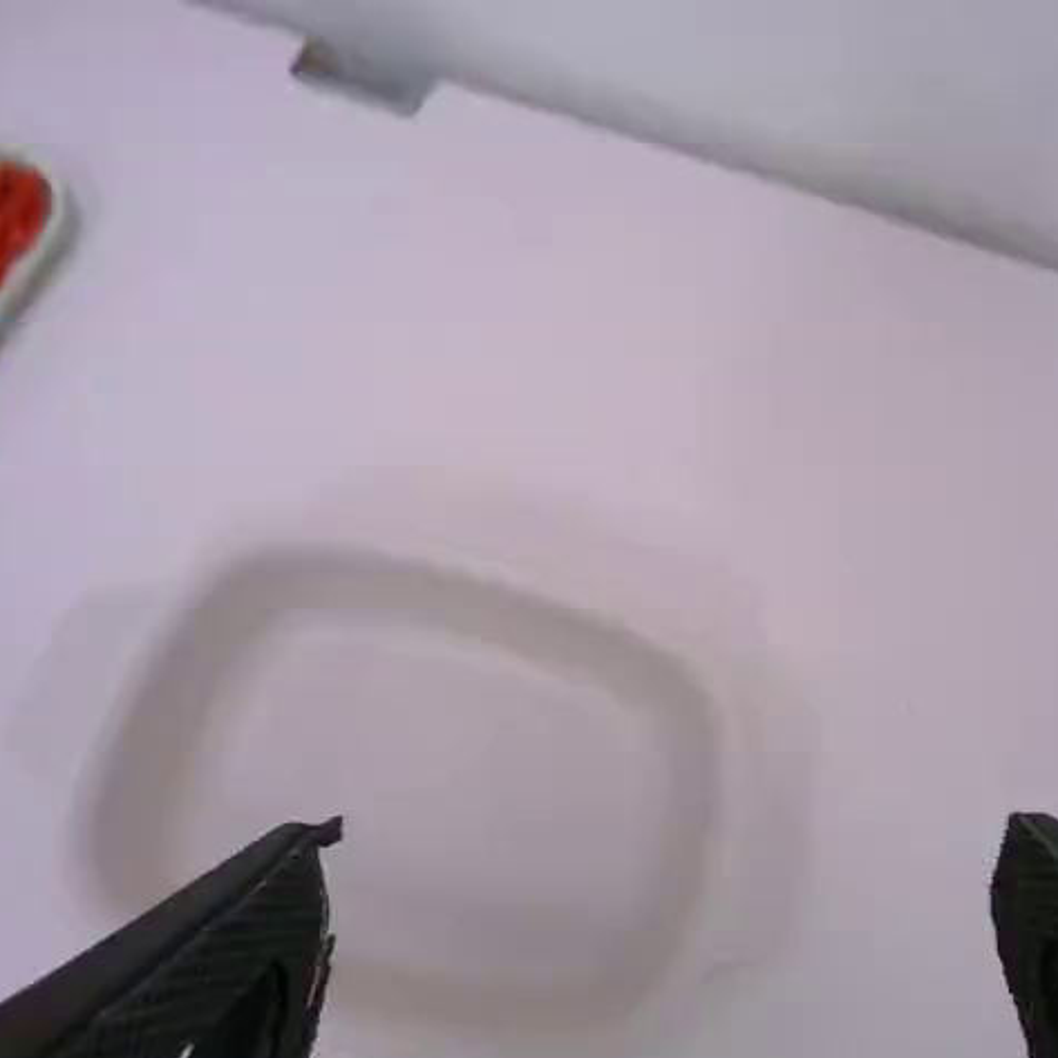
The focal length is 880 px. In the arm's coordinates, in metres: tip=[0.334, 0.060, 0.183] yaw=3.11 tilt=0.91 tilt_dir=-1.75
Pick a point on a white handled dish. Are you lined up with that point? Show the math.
White handled dish: at (403, 674)
Where the gripper would land if lowered vertically: (549, 931)
Gap right in the image ~ -0.057 m
Gap up in the image ~ 0.085 m
Image right, in the arm's axes = (cos(yaw), sin(yaw)) = (cos(3.11), sin(3.11)) = (-1.000, 0.032)
Image up, in the arm's axes = (-sin(yaw), cos(yaw)) = (-0.032, -1.000)
Move = gap right * image right + gap up * image up = -0.057 * (-1.000, 0.032) + 0.085 * (-0.032, -1.000) = (0.054, -0.087) m
New position = tip + move = (0.334, 0.060) + (0.054, -0.087) = (0.388, -0.027) m
Length of the move = sqrt(0.054**2 + (-0.087)**2) = 0.102 m
Lined up (within 0.02 m)? 0.102 >= 0.02, so no
